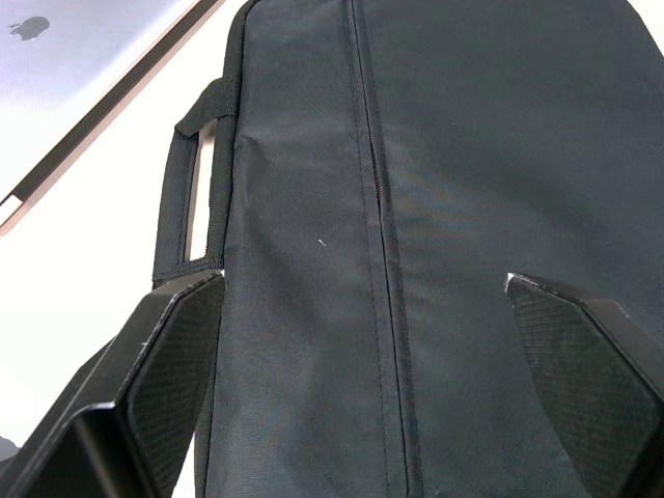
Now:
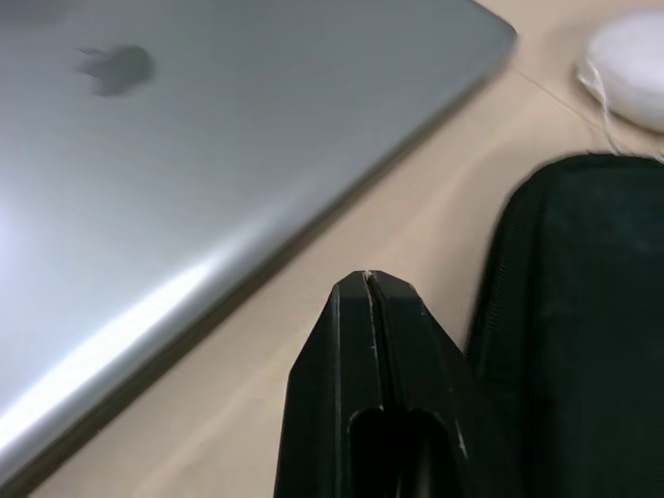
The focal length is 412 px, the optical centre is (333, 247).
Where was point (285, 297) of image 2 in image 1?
[134, 94]
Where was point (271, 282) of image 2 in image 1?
[126, 91]
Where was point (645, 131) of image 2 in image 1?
out of view
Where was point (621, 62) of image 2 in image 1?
out of view
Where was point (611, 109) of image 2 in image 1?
out of view
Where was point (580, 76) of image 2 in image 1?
out of view
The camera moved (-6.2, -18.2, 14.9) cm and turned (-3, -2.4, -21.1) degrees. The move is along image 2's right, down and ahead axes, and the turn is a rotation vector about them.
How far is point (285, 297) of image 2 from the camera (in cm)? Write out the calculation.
Same point in image 1: (134, 94)
Lens distortion: small
With the camera's turn undone = (134, 94) rotated by (3, 2.4, 21.1) degrees = (222, 13)
Disparity in y = 13 − 297 = -284 px
Pixels from centre = 13 − 247 = -234 px
Depth = (focal length × move down − pixels from centre × move ahead) ÷ disparity = (412 × (-18.2) − (-234) × 14.9) ÷ (-284) = (-7498.4 − (-3486.6)) ÷ (-284) = -4011.8 ÷ (-284) = 14.1 cm
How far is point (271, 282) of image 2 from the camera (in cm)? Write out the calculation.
Same point in image 1: (126, 91)
Lens distortion: small
With the camera's turn undone = (126, 91) rotated by (3, 2.4, 21.1) degrees = (216, 7)
Disparity in y = 7 − 282 = -275 px
Pixels from centre = 7 − 247 = -240 px
Depth = (focal length × move down − pixels from centre × move ahead) ÷ disparity = (412 × (-18.2) − (-240) × 14.9) ÷ (-275) = (-7498.4 − (-3576)) ÷ (-275) = -3922.4 ÷ (-275) = 14.3 cm
